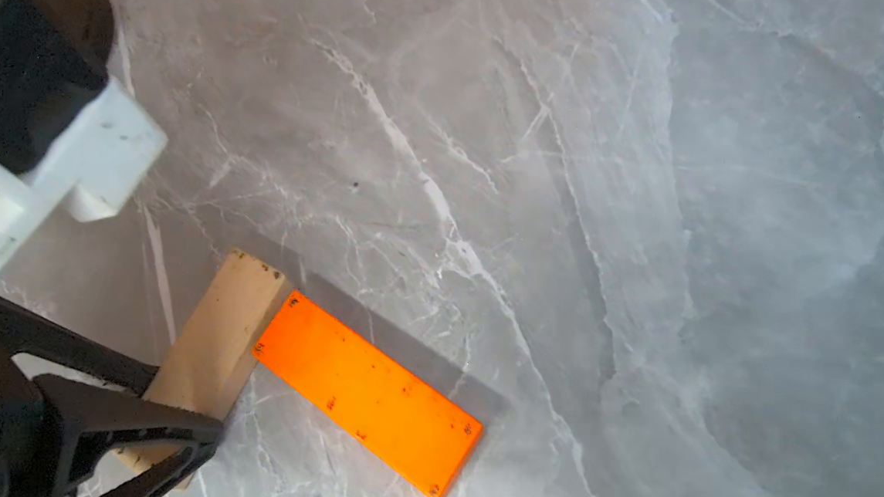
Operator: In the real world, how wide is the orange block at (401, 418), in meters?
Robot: The orange block at (401, 418) measures 0.028 m across.
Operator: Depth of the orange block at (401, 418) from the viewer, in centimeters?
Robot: The distance between the lens and the orange block at (401, 418) is 18.1 cm.
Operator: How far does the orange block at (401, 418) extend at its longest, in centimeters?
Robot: The physical length of the orange block at (401, 418) comes to roughly 8.8 cm.
